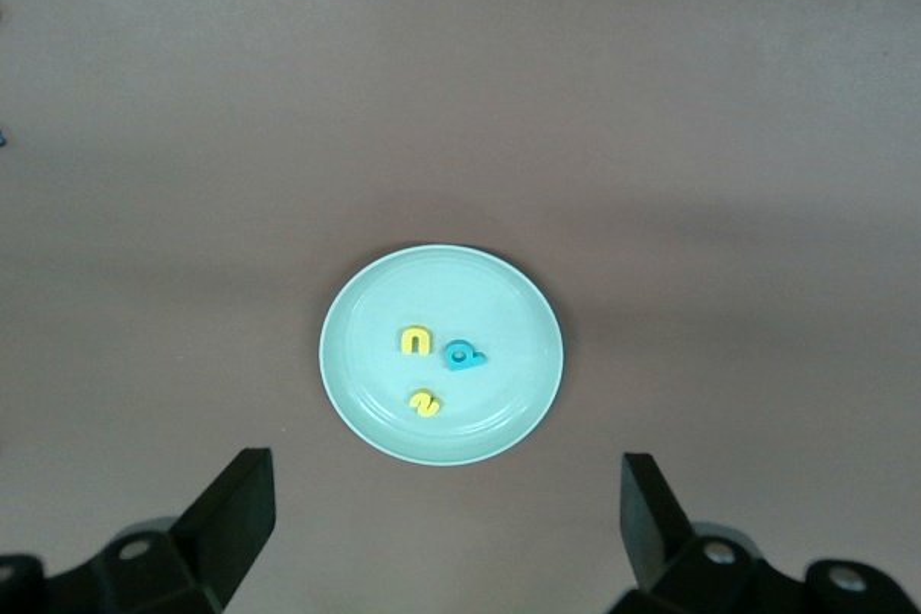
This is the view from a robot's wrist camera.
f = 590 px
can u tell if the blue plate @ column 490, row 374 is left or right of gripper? right
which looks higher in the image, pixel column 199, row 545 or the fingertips the fingertips
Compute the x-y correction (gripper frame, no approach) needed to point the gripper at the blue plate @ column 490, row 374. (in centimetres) right by 1.3 / down by 8.5
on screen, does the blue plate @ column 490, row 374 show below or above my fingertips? above
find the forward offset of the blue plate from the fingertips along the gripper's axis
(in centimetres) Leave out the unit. 33.4
